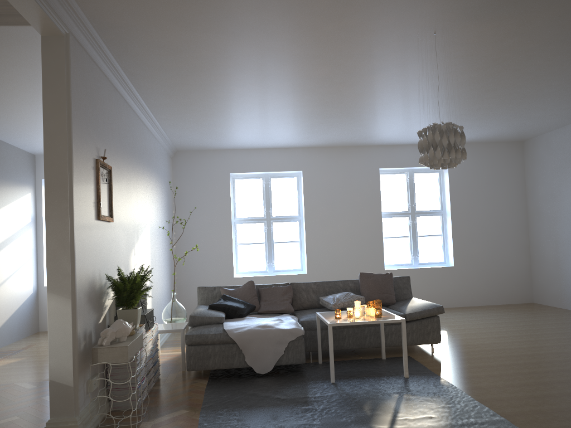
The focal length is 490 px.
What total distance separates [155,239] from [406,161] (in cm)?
444

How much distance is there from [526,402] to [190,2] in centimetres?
358

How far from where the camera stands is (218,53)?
13.3 ft

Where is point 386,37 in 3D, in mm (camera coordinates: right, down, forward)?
(795, -1452, 3885)

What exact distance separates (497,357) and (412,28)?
3.19m

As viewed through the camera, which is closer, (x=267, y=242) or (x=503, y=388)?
(x=503, y=388)

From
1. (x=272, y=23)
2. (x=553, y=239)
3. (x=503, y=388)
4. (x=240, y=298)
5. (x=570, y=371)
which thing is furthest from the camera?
(x=553, y=239)

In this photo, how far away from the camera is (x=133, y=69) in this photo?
435cm

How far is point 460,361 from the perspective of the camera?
4720mm

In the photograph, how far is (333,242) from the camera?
822 centimetres

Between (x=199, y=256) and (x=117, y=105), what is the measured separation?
3.86 meters

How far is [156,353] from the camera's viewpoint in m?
4.60

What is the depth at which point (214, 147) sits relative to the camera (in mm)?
7886

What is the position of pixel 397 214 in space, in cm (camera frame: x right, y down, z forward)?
(193, -12, 855)

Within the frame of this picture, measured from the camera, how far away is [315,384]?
4.16 m

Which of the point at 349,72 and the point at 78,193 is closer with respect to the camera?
the point at 78,193

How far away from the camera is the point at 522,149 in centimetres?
859

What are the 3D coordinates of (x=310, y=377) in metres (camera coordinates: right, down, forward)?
(0.22, 1.38, 4.40)

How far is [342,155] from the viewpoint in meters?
8.30

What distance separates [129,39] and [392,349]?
399 cm

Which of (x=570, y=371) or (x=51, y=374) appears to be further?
(x=570, y=371)

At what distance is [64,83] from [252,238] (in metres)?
5.37

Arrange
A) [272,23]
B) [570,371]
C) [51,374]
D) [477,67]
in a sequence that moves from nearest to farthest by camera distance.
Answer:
[51,374] → [272,23] → [570,371] → [477,67]
